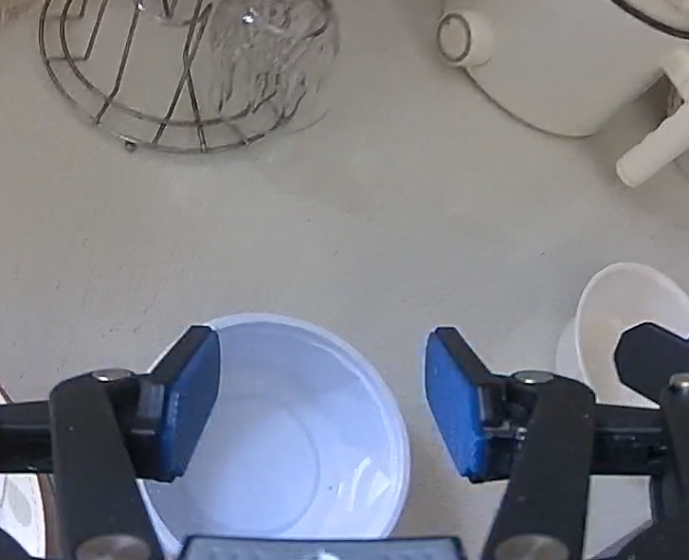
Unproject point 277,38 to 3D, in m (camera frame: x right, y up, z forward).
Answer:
(-0.033, 0.117, 0.330)

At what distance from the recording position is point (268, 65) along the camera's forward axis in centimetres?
33.8

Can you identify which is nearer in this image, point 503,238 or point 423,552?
point 423,552

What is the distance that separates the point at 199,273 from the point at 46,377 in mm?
96

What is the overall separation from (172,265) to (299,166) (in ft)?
0.33

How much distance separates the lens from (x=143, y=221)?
0.36 meters

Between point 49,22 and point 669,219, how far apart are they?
46.9 centimetres

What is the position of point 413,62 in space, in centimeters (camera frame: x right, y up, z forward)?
(4.9, 15.2, 48.0)

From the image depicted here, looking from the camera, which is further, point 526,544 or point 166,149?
point 166,149

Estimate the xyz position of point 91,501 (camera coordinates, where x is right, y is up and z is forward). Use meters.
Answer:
(-0.027, -0.025, 0.071)

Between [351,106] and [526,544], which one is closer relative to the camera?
[526,544]

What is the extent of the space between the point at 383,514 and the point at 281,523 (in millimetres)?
54

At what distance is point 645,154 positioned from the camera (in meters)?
0.46

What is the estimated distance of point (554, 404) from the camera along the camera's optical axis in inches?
3.89

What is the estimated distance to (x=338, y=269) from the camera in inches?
15.32

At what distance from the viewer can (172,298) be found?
34.6 centimetres

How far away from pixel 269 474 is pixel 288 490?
0.039 feet

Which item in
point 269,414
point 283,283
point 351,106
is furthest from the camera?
point 351,106

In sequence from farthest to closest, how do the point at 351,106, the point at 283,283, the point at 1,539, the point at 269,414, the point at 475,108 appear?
the point at 475,108 > the point at 351,106 > the point at 283,283 > the point at 269,414 > the point at 1,539

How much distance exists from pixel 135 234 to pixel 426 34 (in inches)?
10.77

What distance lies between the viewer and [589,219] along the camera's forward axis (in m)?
0.48

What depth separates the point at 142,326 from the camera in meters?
0.33

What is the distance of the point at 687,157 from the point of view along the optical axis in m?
0.53
